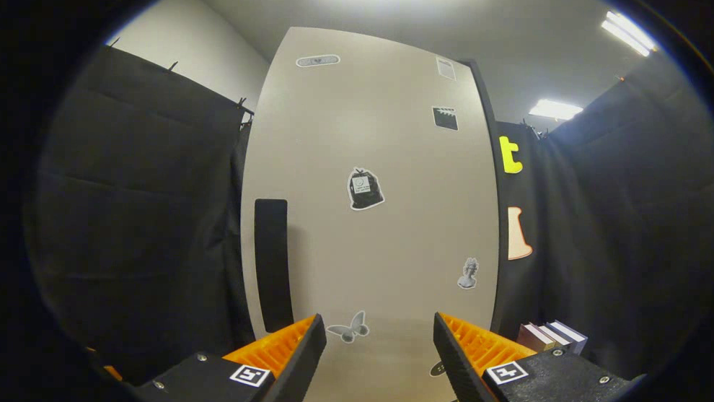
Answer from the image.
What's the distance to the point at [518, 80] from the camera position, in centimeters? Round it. 197 centimeters or so.
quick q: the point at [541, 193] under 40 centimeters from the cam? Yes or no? No
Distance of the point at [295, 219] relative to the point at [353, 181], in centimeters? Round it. Somewhere around 9 centimeters.
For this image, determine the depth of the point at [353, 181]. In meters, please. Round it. Maybe 0.28 meters.
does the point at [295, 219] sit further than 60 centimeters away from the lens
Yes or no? No
